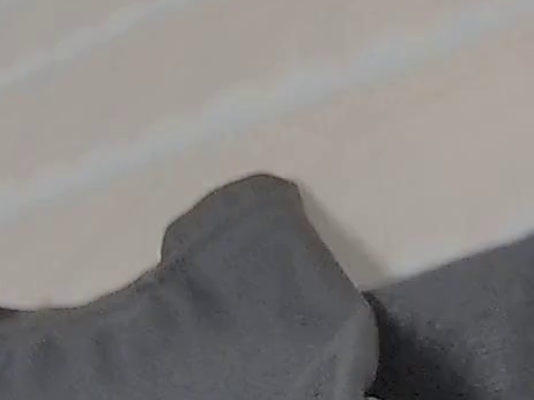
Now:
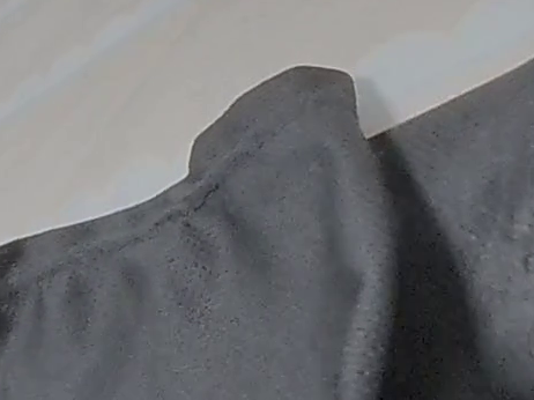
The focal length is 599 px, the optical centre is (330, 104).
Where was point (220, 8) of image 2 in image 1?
[165, 194]
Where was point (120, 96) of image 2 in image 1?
[63, 261]
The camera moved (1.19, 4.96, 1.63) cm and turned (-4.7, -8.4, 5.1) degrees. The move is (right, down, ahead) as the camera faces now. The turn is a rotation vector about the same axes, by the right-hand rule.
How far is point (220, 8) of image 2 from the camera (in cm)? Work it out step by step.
In image 1: (165, 194)
Lens distortion: small
Corrected for the turn = (165, 194) rotated by (4.7, 8.4, -5.1) degrees = (264, 152)
Disparity in y = 152 - 8 = 144 px
Pixels from centre = 152 - 104 = 48 px
Depth = (focal length * move down - pixels from centre * move ahead) / disparity = (599 * 4.96 - 48 * 1.63) / 144 = (2971.04 - 78.24) / 144 = 2892.8 / 144 = 20.1 cm
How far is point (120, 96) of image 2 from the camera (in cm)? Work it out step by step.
In image 1: (63, 261)
Lens distortion: too large to triangulate
Depth by eye ≈ 20.3 cm
